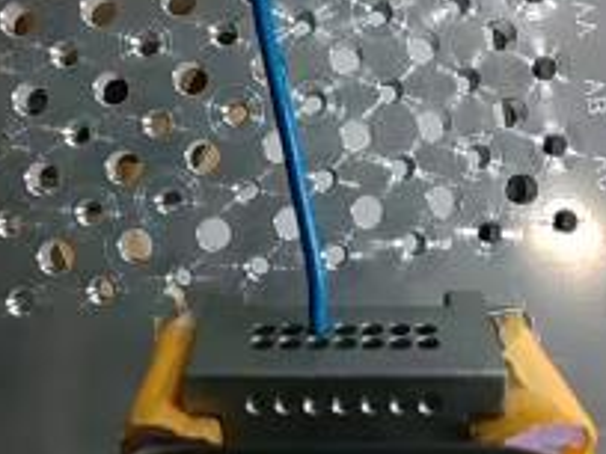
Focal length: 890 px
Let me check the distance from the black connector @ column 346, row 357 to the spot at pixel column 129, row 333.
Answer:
11.6 centimeters
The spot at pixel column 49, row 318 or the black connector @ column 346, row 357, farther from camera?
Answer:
the spot at pixel column 49, row 318
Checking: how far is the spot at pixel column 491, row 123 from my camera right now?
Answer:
22.9 centimeters
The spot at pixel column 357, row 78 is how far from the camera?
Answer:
22.8 centimeters
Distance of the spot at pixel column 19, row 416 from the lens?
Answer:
22.8 centimeters
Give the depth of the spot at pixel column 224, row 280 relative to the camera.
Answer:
22.8 centimeters
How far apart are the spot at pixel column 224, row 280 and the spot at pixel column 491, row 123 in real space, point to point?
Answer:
8.0 centimeters
